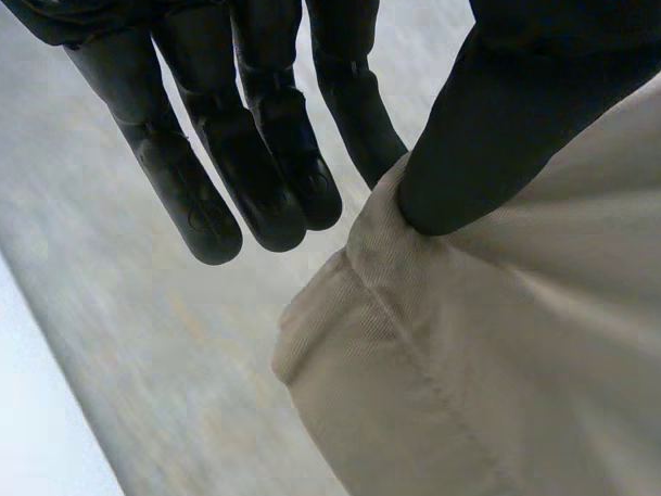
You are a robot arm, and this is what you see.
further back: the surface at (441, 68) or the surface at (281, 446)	surface at (441, 68)
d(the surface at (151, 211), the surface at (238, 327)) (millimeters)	278
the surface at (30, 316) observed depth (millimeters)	726
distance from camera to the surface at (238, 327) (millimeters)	746
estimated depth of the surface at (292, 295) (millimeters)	765
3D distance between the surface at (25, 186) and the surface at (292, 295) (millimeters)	547
